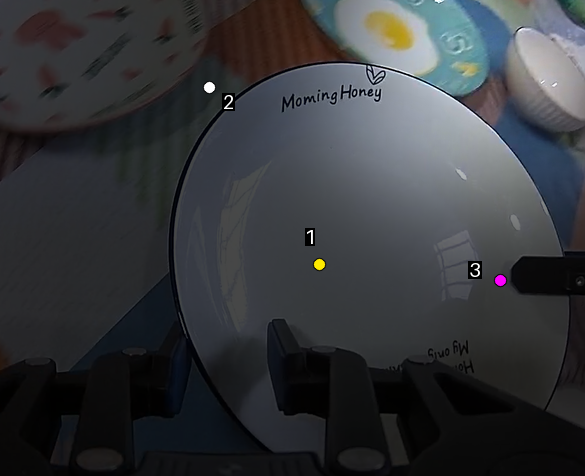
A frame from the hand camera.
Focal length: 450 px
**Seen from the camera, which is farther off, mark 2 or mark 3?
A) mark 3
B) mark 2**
B)

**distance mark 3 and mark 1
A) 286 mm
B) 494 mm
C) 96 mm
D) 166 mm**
C)

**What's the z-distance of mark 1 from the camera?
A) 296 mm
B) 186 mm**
B)

